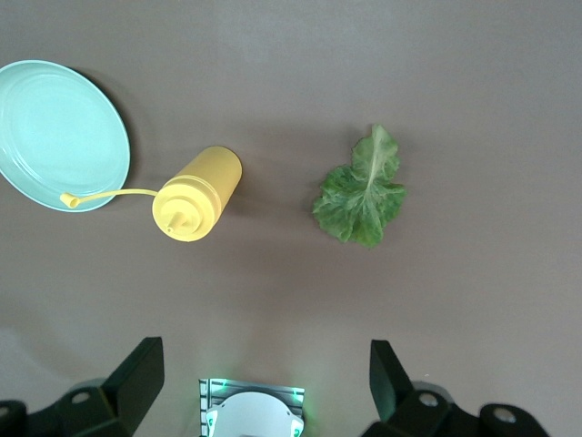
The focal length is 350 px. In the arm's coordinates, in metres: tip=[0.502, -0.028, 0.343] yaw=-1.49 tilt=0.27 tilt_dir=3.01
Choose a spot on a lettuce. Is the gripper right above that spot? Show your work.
Lettuce: pixel (360, 195)
Where the gripper would land: (297, 169)
Error right in the image ≈ 0.087 m
Error up in the image ≈ -0.031 m
Image right, in the arm's axes = (cos(yaw), sin(yaw)) = (cos(-1.49), sin(-1.49)) = (0.081, -0.997)
Image up, in the arm's axes = (-sin(yaw), cos(yaw)) = (0.997, 0.081)
Move = error right × image right + error up × image up = 0.087 × (0.081, -0.997) + (-0.031) × (0.997, 0.081) = (-0.024, -0.089) m
Target = tip + move = (0.502, -0.028) + (-0.024, -0.089) = (0.478, -0.117) m
Length of the move = √((-0.024)² + (-0.089)²) = 0.092 m
Lined up (within 0.02 m)? 0.092 ≥ 0.02, so no
